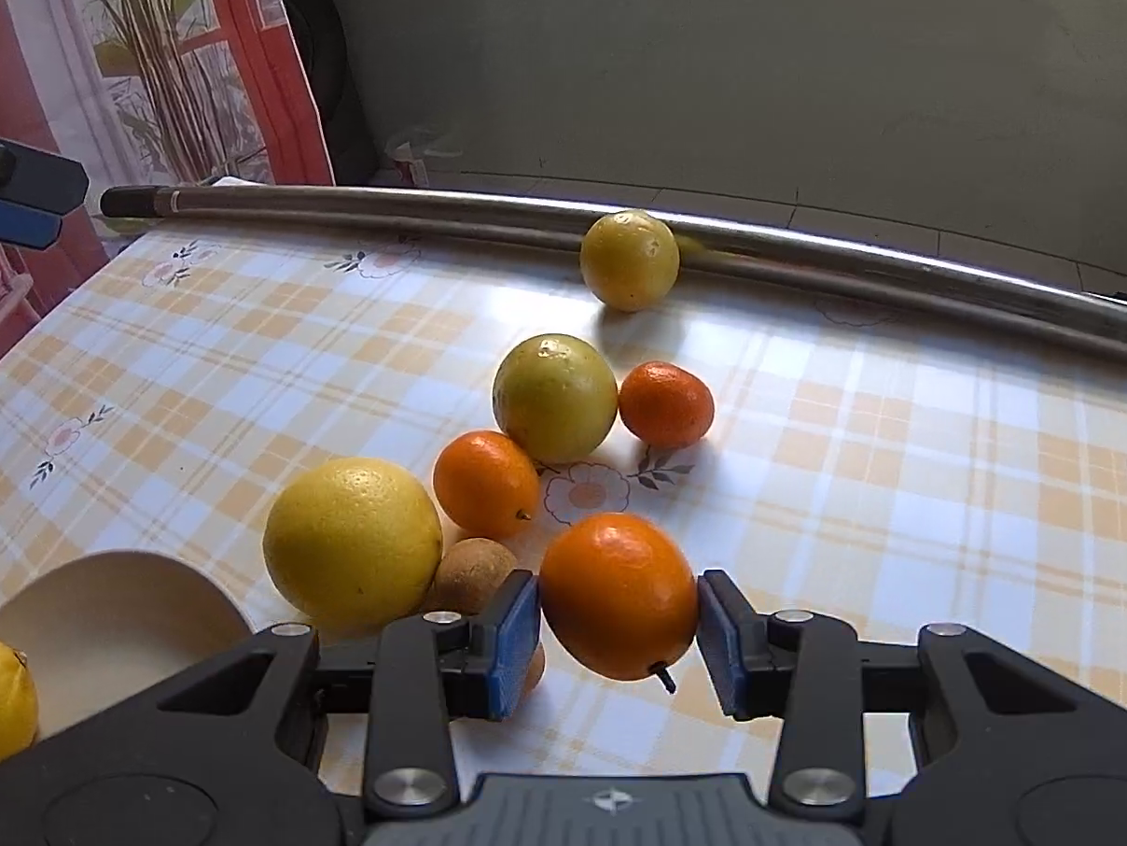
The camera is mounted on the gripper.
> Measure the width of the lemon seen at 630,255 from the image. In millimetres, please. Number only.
46
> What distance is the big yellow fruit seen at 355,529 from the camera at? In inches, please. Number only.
7.6
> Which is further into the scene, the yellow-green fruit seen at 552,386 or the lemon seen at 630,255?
lemon
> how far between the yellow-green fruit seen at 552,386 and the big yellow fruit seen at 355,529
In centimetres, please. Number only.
8.4
